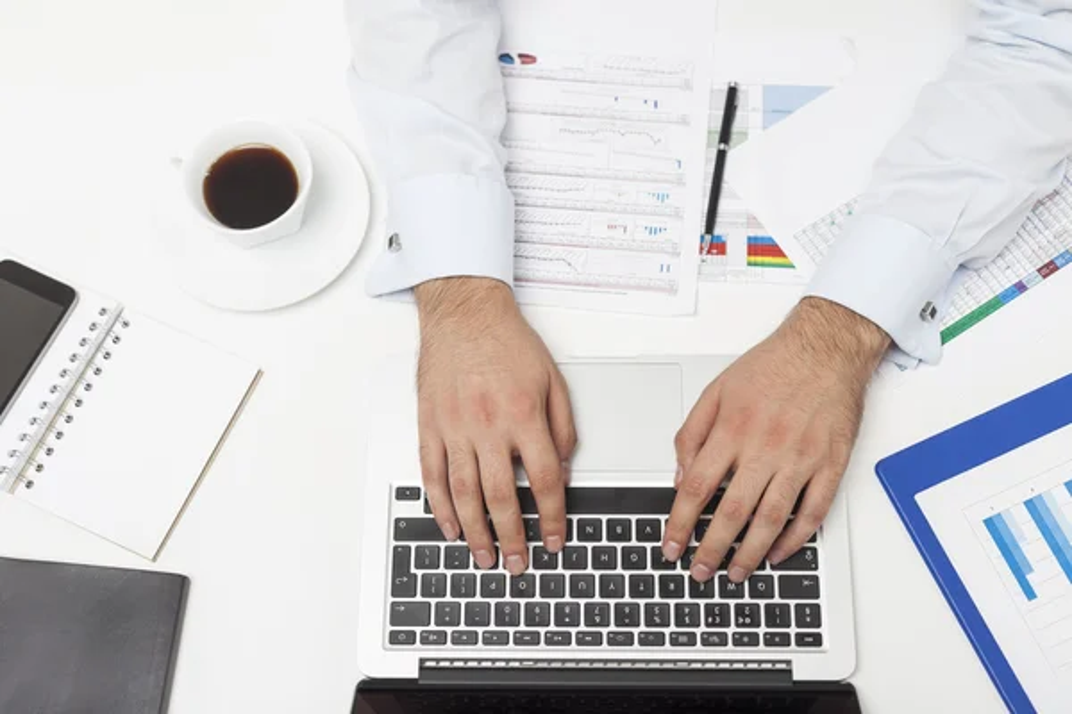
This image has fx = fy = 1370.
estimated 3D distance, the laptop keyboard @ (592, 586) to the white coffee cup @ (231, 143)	365 millimeters
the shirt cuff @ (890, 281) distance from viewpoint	883 millimeters
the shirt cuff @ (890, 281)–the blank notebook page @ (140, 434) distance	498 millimeters
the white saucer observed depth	903 millimeters
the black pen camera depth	923 millimeters
